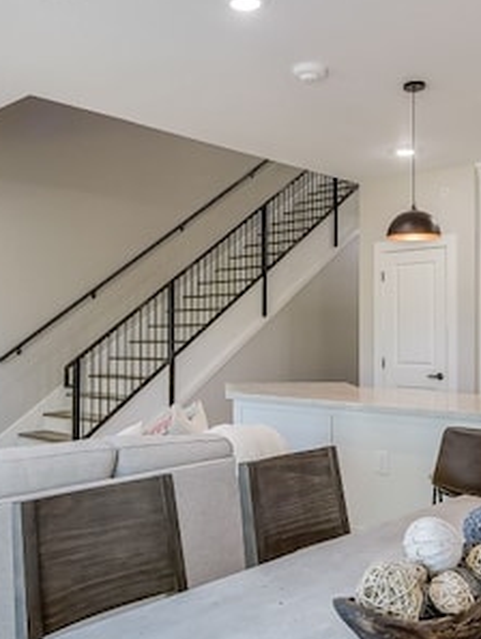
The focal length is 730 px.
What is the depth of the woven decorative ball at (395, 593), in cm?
111.5
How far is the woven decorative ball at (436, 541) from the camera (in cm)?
124.7
